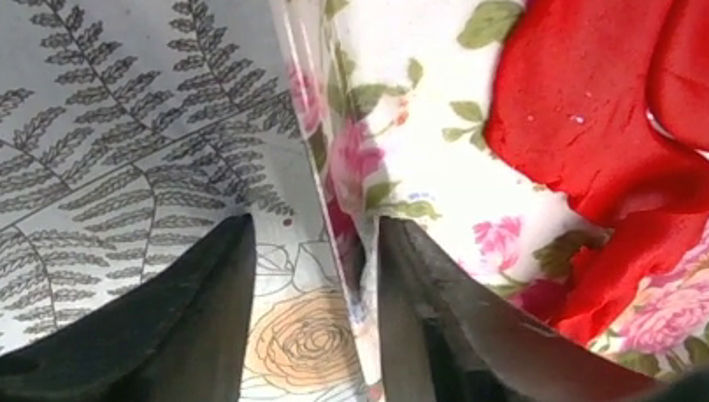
Where along the depth axis is pixel (222, 216), counting from the camera? approximately 14.7 centimeters
In the actual world, pixel (46, 360) is how far from pixel (651, 107)? approximately 11.8 centimeters
How far apart, point to point, are pixel (222, 216) and pixel (141, 309)? approximately 5.4 centimeters
whats closer to the camera pixel (336, 201) or pixel (46, 360) pixel (46, 360)
the depth at pixel (425, 162)? approximately 14.7 centimeters
Tell me the distance from the viewpoint to pixel (21, 102). approximately 11.8 centimeters
